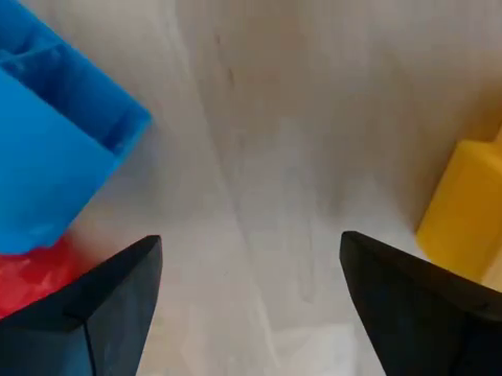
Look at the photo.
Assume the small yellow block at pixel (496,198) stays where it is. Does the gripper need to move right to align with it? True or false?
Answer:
True.
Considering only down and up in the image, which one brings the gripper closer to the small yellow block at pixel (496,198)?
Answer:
up
